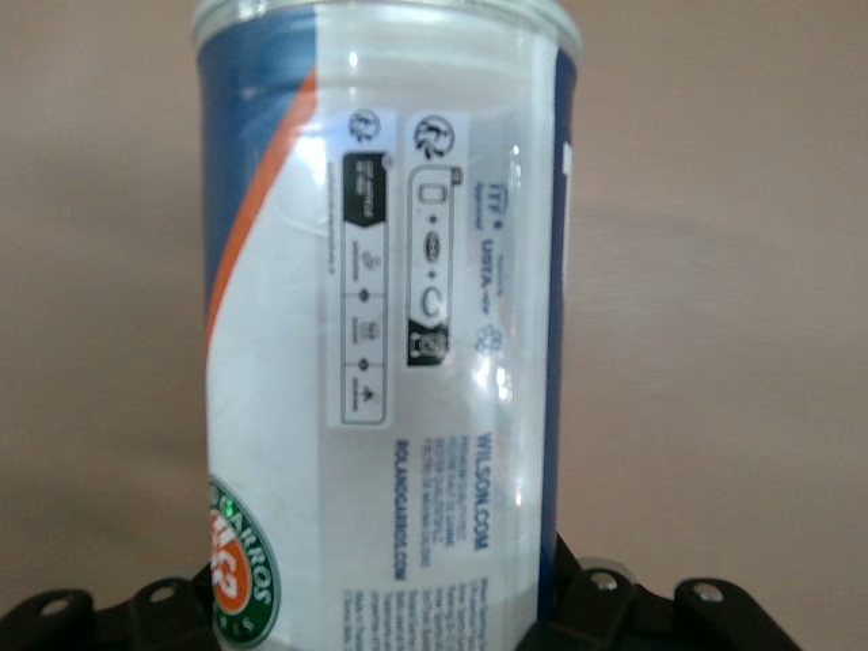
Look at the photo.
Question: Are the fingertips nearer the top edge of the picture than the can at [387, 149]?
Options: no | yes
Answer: no

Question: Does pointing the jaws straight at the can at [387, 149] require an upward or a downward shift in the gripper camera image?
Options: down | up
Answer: up

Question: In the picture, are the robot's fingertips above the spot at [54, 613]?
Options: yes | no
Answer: yes

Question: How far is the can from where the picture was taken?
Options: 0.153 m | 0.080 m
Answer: 0.080 m

